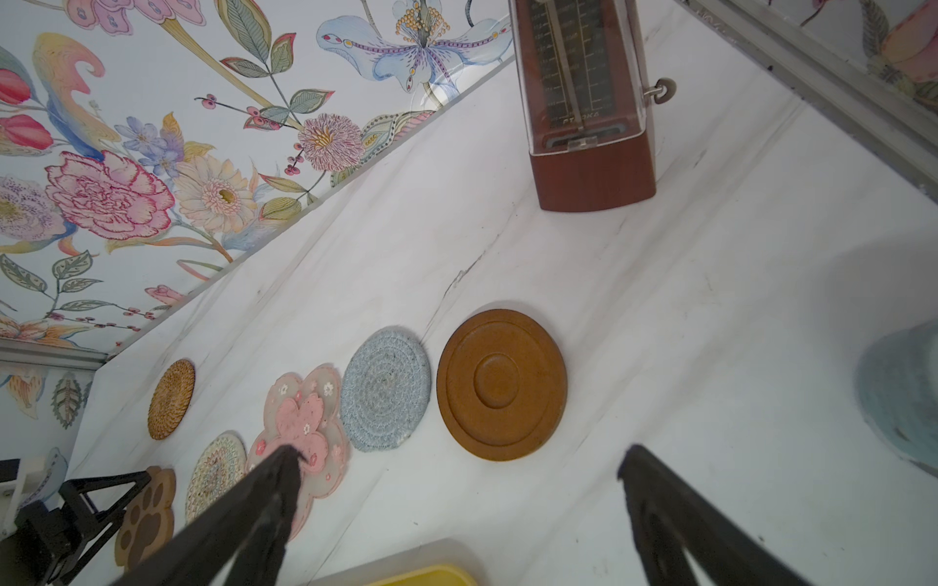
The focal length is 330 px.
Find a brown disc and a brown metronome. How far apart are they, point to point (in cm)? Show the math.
Brown disc: pixel (503, 371), depth ≈ 26.5 cm
Brown metronome: pixel (581, 55), depth ≈ 19.3 cm
Gap in the image plane ≈ 19.6 cm
Depth gap = 26.5 - 19.3 = 7.2 cm
Straight-line distance = sqrt(gap in the image plane^2 + depth gap^2) = sqrt(19.6^2 + 7.2^2) = 20.9 cm
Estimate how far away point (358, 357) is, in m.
0.345
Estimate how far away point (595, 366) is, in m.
0.241
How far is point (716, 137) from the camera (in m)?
0.254
